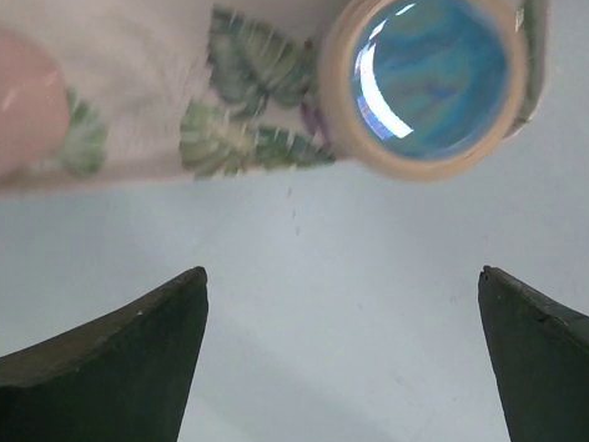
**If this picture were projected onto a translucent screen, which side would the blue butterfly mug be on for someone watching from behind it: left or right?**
Left

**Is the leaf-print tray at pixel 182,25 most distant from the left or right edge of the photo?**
Right

